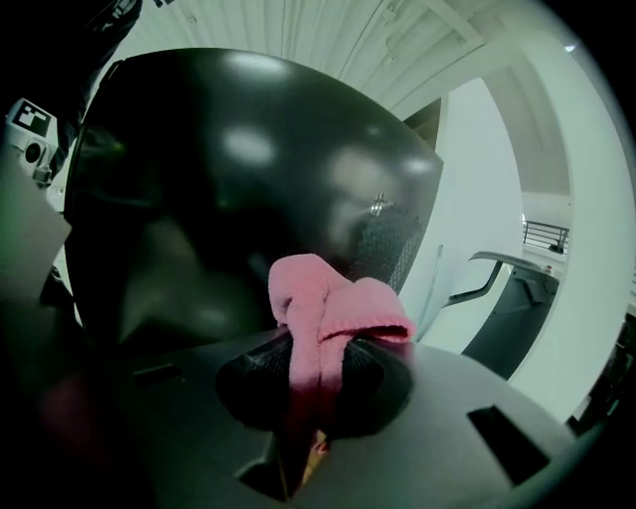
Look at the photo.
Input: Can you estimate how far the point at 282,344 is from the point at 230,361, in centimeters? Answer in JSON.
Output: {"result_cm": 3.1}
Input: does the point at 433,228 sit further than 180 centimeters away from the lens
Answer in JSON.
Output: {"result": false}
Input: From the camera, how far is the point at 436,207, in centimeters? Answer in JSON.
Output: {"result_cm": 86.0}
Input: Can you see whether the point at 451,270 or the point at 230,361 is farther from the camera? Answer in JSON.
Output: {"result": "point at 451,270"}
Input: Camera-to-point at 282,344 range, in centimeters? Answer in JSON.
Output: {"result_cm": 7.7}
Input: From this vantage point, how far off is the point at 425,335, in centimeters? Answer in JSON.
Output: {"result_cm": 83.6}
